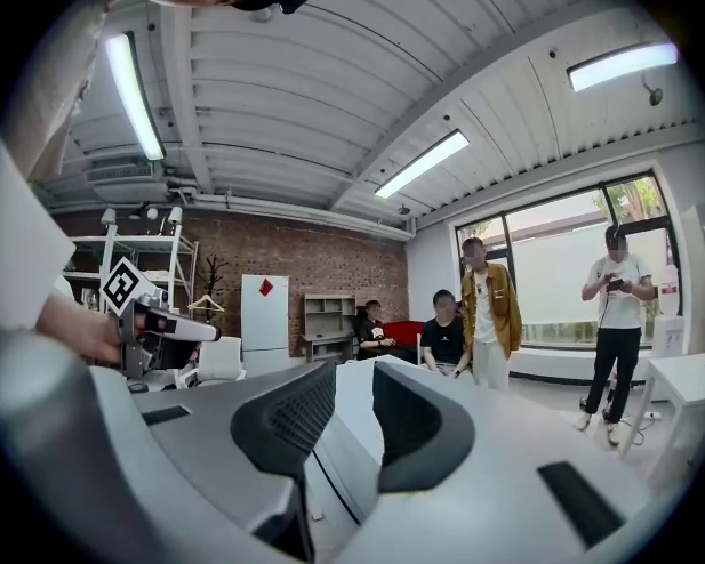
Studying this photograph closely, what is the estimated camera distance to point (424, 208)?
3034 millimetres

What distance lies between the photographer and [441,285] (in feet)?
10.153

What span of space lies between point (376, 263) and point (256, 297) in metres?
2.316

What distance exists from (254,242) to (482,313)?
299.1 centimetres

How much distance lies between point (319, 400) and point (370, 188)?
2.882 meters

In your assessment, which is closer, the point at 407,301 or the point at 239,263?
the point at 239,263

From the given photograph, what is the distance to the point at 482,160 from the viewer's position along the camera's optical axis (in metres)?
1.595

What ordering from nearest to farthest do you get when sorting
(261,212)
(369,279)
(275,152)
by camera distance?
1. (275,152)
2. (261,212)
3. (369,279)

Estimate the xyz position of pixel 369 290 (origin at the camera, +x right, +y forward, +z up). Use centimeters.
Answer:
(33.0, 330.0, -16.6)

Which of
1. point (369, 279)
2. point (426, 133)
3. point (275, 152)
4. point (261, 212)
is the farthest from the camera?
point (369, 279)

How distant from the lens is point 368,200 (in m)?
2.824

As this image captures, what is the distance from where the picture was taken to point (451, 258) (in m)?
2.915

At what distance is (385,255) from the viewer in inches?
140.45

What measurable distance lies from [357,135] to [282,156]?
93.8 cm

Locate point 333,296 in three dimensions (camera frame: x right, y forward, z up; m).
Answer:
(-0.323, 2.841, -0.237)

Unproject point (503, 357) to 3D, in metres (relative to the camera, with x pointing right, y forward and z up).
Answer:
(1.249, 1.086, -0.643)

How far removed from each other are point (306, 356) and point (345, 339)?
0.656 m

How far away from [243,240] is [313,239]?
3.684 ft

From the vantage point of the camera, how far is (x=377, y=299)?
336.6 centimetres

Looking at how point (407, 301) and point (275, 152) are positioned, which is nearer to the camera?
point (275, 152)

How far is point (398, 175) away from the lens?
1655 mm

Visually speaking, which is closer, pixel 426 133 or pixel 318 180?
pixel 426 133

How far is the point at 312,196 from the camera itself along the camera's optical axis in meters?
2.702
